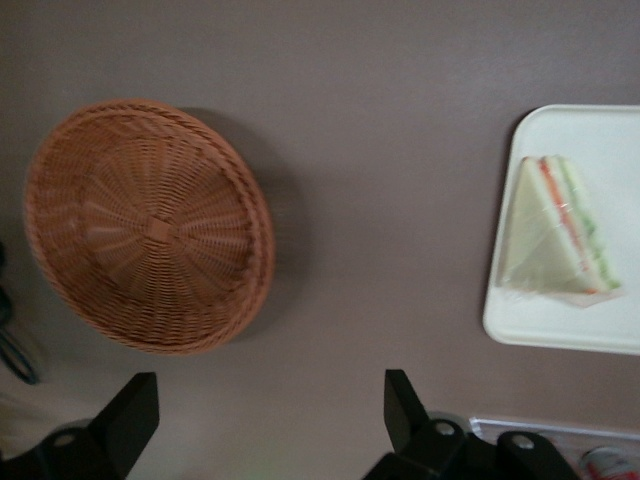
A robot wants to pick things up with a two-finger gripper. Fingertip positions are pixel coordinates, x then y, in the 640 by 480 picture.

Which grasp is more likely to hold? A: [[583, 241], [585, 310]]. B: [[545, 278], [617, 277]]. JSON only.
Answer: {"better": "A", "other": "slips"}

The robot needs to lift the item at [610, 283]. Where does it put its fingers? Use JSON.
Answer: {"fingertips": [[581, 252], [583, 301]]}

